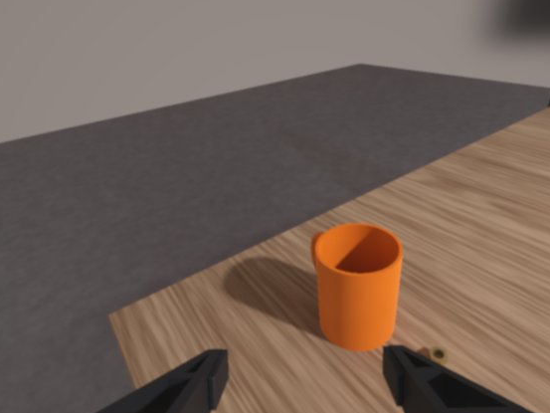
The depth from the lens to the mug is 31.1 centimetres.
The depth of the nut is 34.2 centimetres.
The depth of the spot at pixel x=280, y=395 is 32.0 centimetres.
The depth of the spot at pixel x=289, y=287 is 43.8 centimetres.
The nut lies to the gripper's right.
